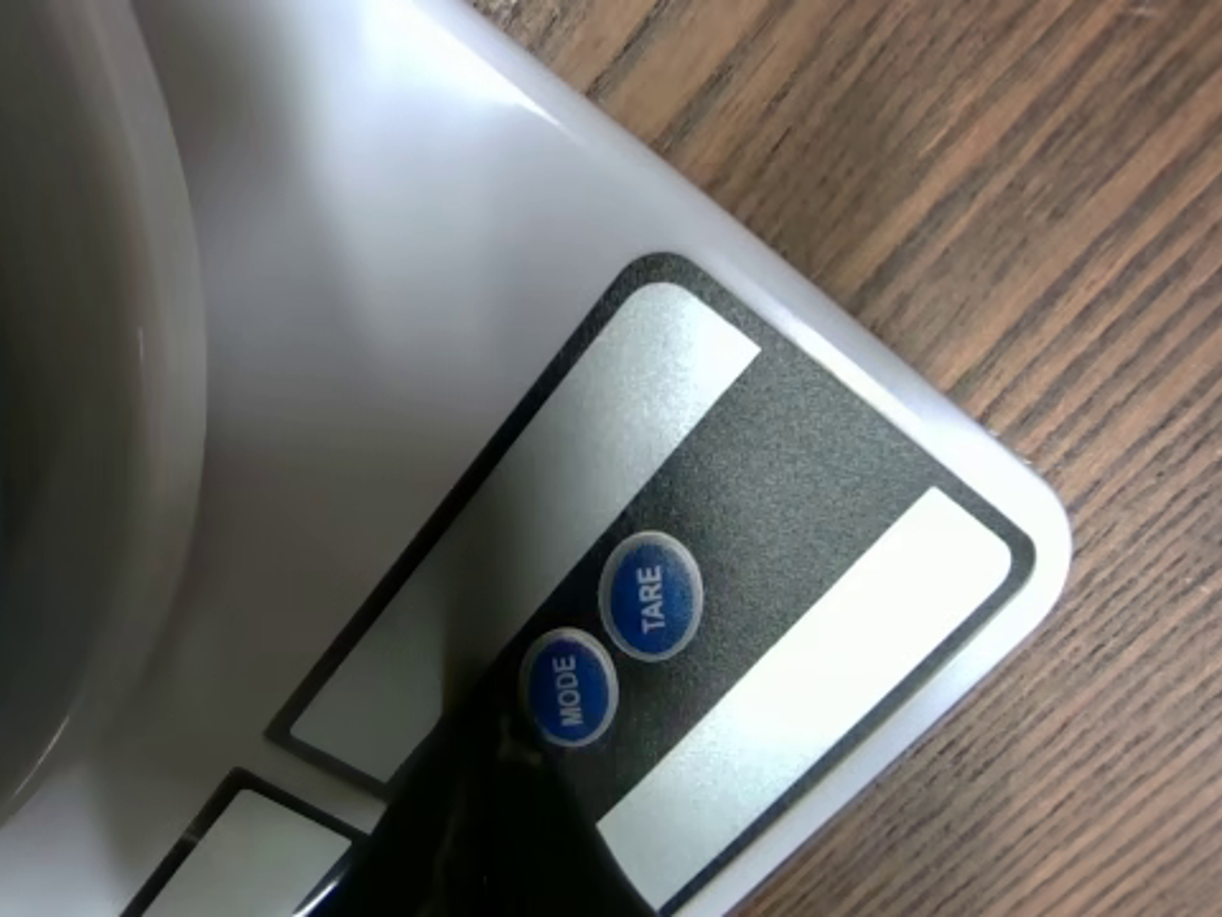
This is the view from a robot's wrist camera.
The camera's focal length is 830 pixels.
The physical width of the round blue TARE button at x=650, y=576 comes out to 11 millimeters.
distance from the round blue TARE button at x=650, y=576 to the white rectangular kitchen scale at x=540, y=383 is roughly 24 millimeters
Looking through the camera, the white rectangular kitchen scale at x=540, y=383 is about 81 millimeters away.
